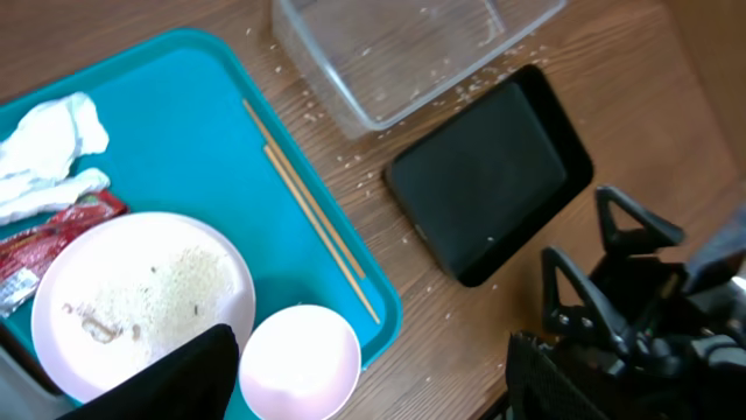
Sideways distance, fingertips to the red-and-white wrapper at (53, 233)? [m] 0.285 meters to the left
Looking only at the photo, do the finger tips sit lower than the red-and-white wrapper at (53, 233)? yes
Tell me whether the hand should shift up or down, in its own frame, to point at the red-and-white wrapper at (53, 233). down
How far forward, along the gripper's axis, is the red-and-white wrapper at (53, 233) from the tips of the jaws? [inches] 8.6 inches
